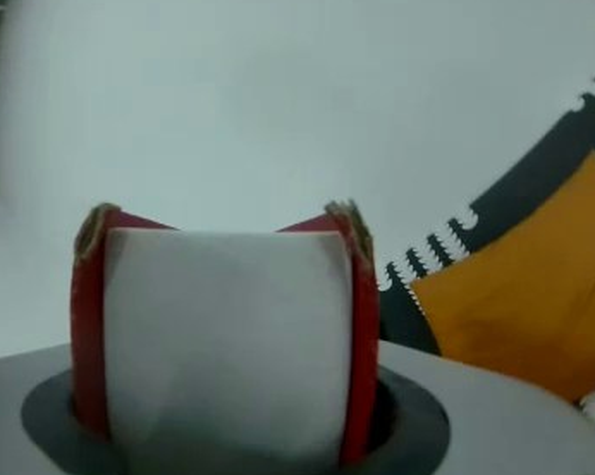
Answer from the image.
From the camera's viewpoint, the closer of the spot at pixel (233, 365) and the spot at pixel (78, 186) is the spot at pixel (233, 365).
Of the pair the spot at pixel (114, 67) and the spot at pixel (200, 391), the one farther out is the spot at pixel (114, 67).
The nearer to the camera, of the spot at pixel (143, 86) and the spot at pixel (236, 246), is the spot at pixel (236, 246).
